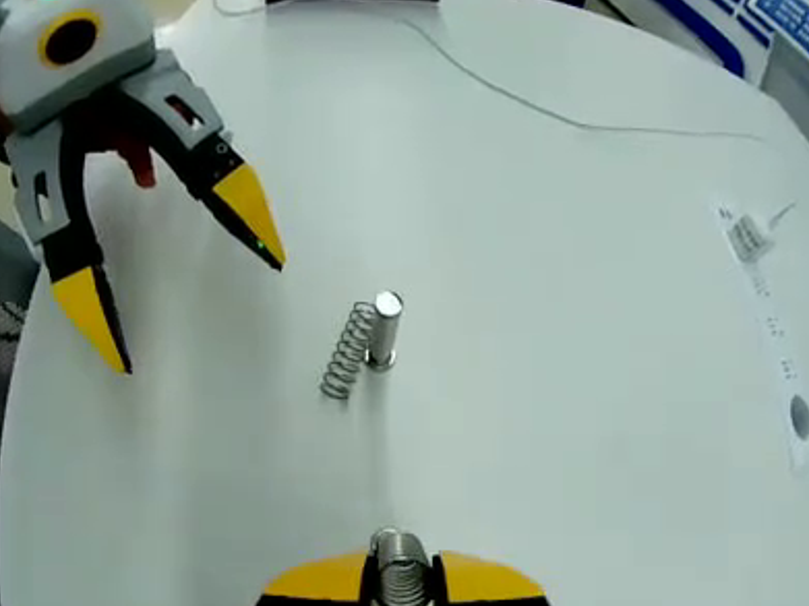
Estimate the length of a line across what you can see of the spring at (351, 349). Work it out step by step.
Physical span ≈ 5.5 cm
Edge pixels: (332, 398), (369, 304)
Apparent span = √((369 - 332)² + (398 - 304)²) = 101 px
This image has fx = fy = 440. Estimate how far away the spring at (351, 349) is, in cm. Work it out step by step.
Distance from the camera = focal length × physical span / apparent span = 440 × 5.5 / 101 = 24.0 cm
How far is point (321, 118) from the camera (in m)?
0.304
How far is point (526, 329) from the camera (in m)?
0.250
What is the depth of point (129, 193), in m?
0.255
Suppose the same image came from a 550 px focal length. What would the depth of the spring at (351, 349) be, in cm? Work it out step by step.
Distance from the camera = focal length × physical span / apparent span = 550 × 5.5 / 101 = 30.0 cm
